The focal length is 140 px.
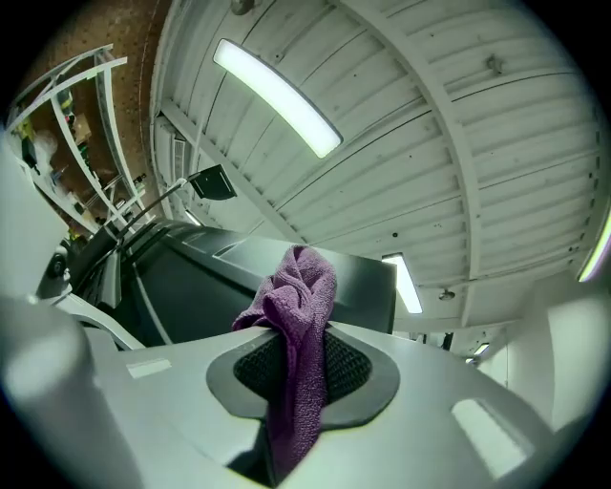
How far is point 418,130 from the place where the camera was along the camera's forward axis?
2.324 ft

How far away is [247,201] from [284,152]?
80.5 cm

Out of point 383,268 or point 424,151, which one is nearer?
point 383,268

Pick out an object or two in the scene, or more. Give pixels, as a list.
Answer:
- cloth (292, 315)

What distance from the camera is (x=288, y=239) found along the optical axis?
2022mm

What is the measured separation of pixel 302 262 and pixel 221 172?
415mm

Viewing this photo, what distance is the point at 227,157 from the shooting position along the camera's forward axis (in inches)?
62.76

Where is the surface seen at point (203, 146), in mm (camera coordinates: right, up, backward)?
(-1305, 1291, -1401)

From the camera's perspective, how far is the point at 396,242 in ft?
4.837

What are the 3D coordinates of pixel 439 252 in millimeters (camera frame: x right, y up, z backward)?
(1501, -60, -1278)

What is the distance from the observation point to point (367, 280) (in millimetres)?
184

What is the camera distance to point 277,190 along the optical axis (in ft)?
5.641

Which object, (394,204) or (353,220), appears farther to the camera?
(353,220)

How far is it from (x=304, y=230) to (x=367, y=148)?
1301 millimetres

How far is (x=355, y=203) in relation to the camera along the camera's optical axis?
4.591 ft

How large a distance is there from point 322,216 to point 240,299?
5.380 ft

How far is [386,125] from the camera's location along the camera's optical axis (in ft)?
2.617

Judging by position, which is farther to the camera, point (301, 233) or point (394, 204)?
point (301, 233)
